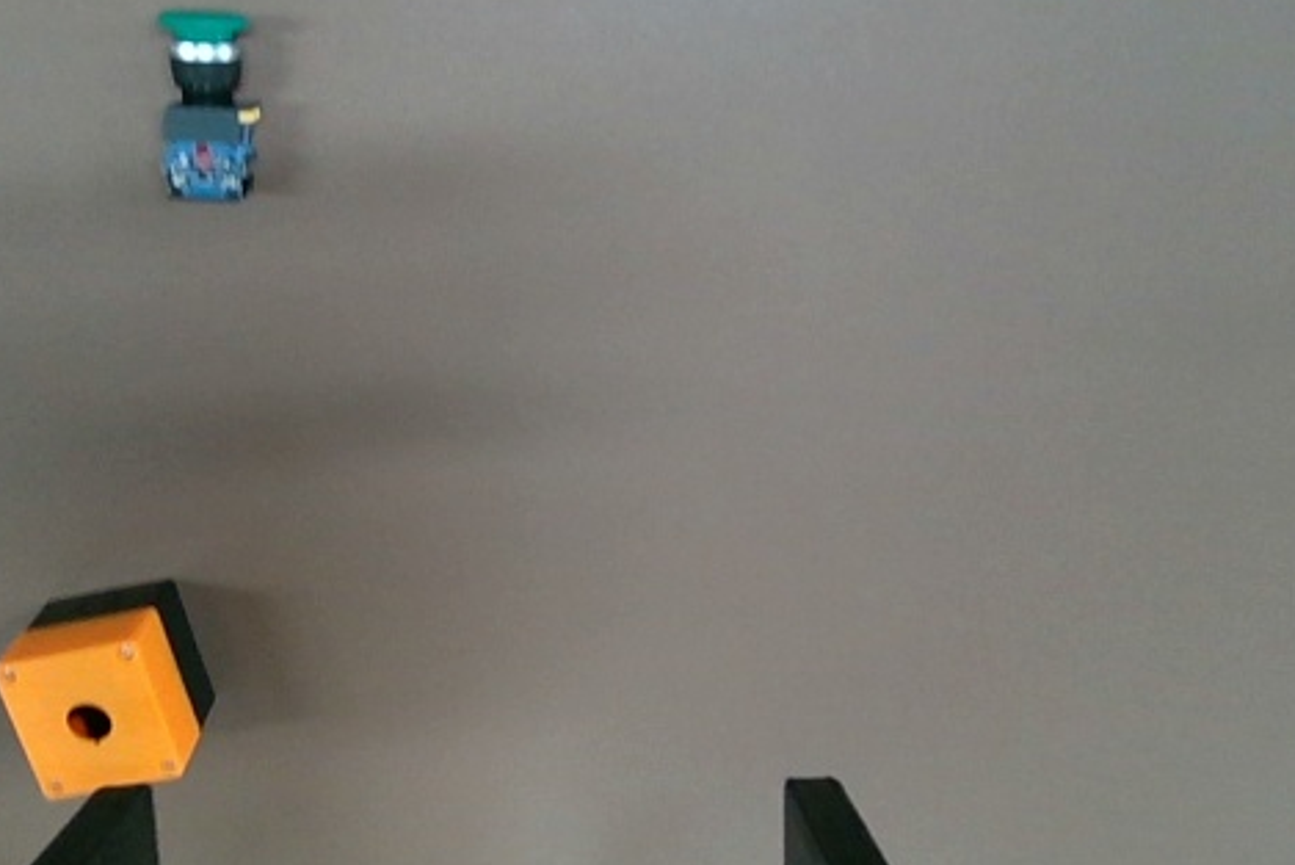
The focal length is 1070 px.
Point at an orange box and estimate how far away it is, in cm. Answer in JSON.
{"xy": [98, 695], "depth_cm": 50.7}
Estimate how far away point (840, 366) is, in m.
0.528
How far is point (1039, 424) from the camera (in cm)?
54.1
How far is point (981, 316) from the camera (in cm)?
52.1
